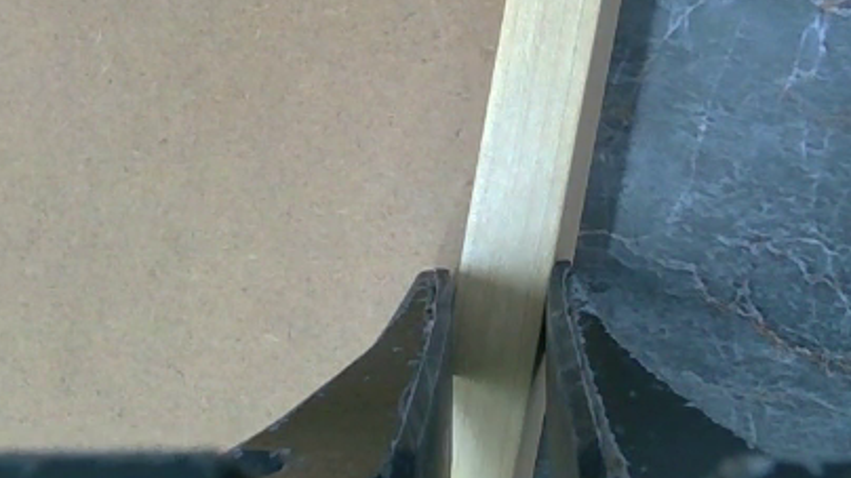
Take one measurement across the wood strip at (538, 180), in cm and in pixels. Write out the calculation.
Physical size ~ 1.7 cm
Endpoints: (477, 170), (581, 188)
Apparent size = sqrt((581 - 477)**2 + (188 - 170)**2) = 106 px
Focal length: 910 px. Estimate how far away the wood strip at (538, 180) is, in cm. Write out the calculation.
Depth = focal length * physical size / apparent size = 910 * 1.7 / 106 = 14.6 cm
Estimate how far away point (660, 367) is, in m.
0.153
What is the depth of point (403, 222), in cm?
15.9
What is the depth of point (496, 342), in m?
0.148
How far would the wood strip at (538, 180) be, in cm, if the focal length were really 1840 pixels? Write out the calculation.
Depth = focal length * physical size / apparent size = 1840 * 1.7 / 106 = 29.5 cm
